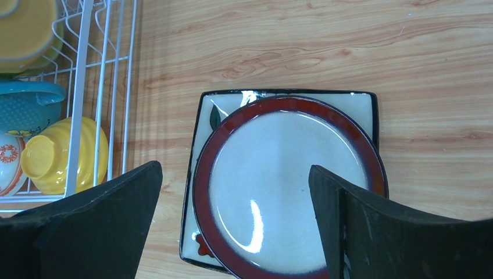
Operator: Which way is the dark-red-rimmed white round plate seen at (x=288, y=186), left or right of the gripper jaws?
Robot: That's right.
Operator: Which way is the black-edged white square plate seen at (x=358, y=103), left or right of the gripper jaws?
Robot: That's right.
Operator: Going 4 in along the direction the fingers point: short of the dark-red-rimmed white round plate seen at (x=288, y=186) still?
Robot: No
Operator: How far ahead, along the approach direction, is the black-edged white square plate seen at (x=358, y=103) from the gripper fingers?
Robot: Close to 12.0 cm.
